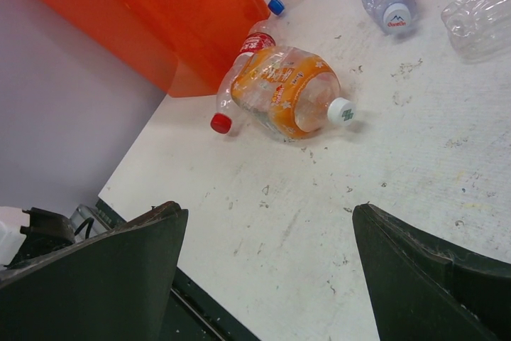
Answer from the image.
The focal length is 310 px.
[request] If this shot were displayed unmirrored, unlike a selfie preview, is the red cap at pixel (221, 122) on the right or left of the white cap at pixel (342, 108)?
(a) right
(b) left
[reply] (b)
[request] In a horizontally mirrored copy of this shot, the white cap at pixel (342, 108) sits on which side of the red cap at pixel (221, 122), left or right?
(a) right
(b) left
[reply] (b)
